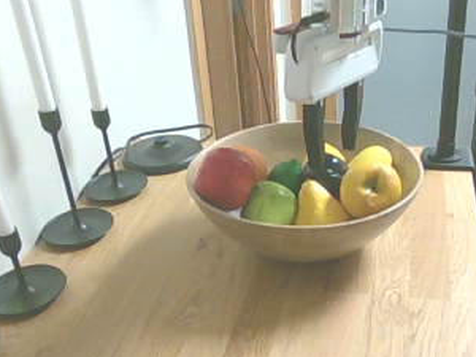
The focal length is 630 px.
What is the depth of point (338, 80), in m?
0.769
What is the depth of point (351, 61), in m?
0.787
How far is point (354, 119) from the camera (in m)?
0.851
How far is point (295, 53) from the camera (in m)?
0.701
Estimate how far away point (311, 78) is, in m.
0.712
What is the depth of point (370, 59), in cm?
83.3
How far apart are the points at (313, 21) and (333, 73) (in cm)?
7.1
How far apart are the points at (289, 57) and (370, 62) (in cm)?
16.8
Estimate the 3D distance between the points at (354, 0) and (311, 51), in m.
0.083
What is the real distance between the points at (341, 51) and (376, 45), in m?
0.095
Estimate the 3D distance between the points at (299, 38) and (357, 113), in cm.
18.7
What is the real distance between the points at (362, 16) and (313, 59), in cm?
8.7
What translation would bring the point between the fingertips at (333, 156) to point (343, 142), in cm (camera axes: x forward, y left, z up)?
3.0, -1.7, 2.2
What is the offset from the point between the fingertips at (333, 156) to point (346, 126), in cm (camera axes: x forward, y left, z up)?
1.8, -2.0, 4.3
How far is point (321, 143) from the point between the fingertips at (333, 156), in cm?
6.5
